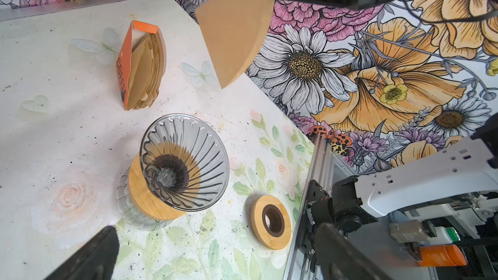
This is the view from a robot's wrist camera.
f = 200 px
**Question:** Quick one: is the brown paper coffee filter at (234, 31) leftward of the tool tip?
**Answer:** No.

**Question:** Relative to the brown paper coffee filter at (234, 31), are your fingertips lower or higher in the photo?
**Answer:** Lower.

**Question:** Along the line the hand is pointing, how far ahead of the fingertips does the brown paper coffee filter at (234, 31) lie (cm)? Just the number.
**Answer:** 19.8

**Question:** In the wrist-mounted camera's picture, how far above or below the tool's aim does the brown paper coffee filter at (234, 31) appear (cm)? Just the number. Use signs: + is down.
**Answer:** -6.8

